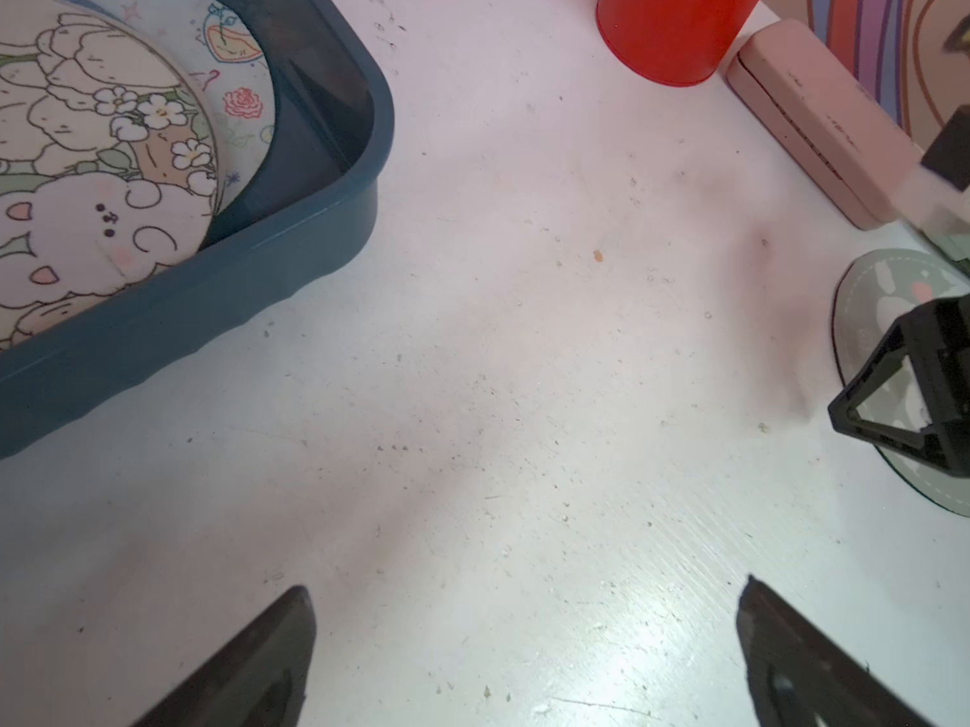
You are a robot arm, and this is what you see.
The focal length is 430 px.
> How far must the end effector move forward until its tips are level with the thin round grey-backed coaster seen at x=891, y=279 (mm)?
239 millimetres
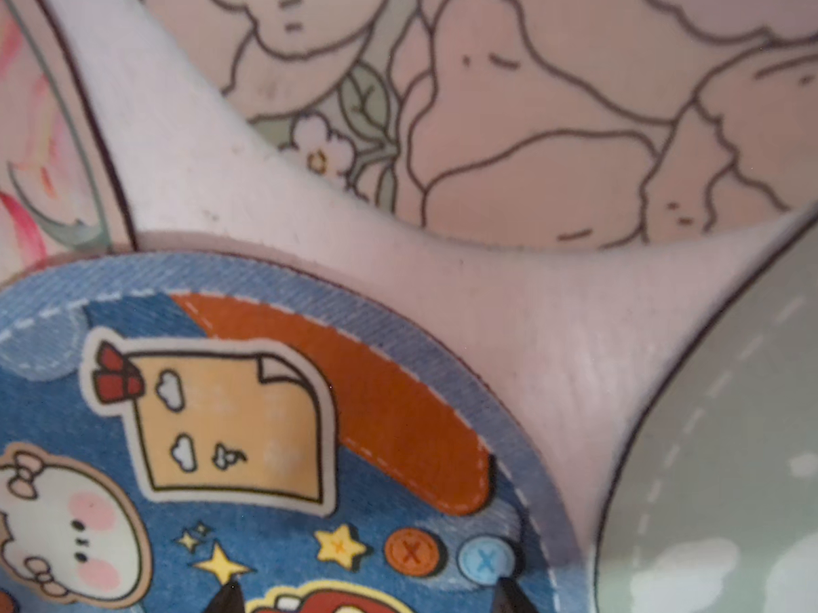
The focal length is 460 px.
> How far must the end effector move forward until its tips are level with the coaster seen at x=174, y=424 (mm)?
27 millimetres
